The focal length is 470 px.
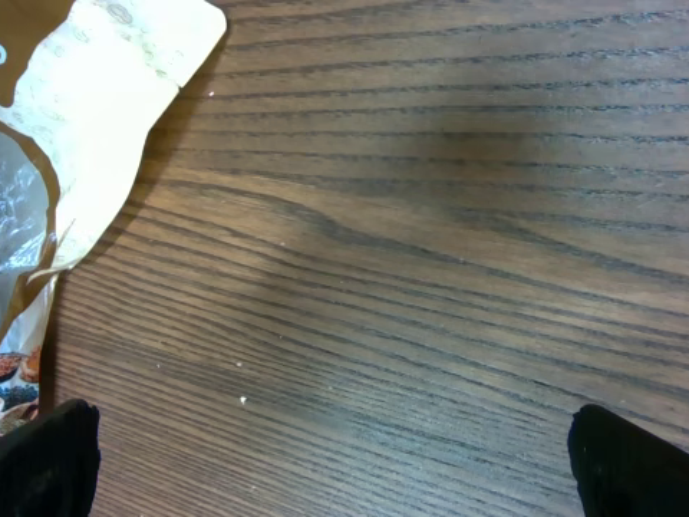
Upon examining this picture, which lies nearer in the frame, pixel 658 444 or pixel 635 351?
pixel 658 444

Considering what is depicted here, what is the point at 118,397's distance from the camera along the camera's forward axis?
194 millimetres

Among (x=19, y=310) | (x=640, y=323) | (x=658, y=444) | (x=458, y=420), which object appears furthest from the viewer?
(x=19, y=310)

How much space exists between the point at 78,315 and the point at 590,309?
190mm

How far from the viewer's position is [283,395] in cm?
16.8

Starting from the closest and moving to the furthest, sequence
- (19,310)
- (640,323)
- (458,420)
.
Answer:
(640,323), (458,420), (19,310)

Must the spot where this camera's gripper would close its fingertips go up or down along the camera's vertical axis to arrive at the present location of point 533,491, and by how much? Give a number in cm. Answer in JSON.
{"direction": "down", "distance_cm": 3.9}

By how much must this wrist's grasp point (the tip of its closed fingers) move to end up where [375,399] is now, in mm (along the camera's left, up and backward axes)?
(-10, -13, -61)

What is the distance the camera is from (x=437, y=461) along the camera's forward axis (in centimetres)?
15.3

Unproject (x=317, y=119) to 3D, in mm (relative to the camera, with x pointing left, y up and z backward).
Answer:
(8, 43, -144)

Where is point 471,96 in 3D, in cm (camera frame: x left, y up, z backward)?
(-3.5, 4.5, -12.9)

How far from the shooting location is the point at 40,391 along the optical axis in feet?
0.685

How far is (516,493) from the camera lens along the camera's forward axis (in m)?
0.147

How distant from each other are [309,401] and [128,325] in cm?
8.0

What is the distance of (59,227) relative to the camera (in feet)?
0.513

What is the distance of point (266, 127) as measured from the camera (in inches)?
5.90

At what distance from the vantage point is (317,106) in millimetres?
143

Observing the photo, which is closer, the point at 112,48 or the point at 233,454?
the point at 112,48

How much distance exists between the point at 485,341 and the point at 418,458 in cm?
4.8

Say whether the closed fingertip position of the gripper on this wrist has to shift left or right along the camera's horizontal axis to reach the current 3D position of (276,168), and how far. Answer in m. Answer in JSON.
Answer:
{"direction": "left", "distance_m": 0.023}

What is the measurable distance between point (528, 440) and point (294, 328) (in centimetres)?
8.2

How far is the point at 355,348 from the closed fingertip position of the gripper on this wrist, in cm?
6.0

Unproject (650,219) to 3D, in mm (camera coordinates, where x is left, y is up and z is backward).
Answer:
(-80, 10, -120)

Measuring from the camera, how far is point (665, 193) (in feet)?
0.387

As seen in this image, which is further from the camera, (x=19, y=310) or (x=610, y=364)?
(x=19, y=310)

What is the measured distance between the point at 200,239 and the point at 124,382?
0.075 meters

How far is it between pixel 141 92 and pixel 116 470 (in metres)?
0.161
